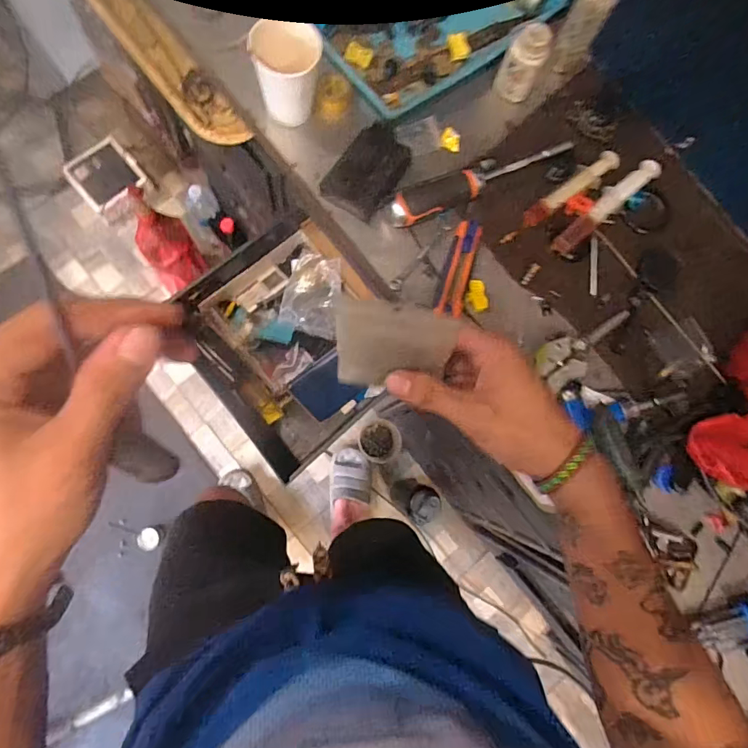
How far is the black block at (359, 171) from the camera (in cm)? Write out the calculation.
Edges: (393, 127), (334, 205)
Real size ≈ 11.2 cm
Size in the image = √((393 − 334)² + (205 − 127)²) = 98 px
Focal length ≈ 480 px
Distance = focal length × real size ÷ size in the image = 480 × 11.2 ÷ 98 = 54.9 cm
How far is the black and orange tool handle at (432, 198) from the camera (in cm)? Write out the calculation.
Edges: (390, 217), (483, 178)
Real size ≈ 11.6 cm
Size in the image = √((483 − 390)² + (217 − 178)²) = 101 px
Distance = focal length × real size ÷ size in the image = 480 × 11.6 ÷ 101 = 55.1 cm
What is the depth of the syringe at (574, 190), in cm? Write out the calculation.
Edges: (523, 226), (618, 155)
Real size ≈ 14.3 cm
Size in the image = √((618 − 523)² + (226 − 155)²) = 119 px
Distance = focal length × real size ÷ size in the image = 480 × 14.3 ÷ 119 = 57.7 cm
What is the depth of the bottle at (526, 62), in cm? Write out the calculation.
Edges: (543, 22), (504, 100)
Real size ≈ 10.1 cm
Size in the image = √((543 − 504)² + (100 − 22)²) = 87 px
Distance = focal length × real size ÷ size in the image = 480 × 10.1 ÷ 87 = 55.7 cm
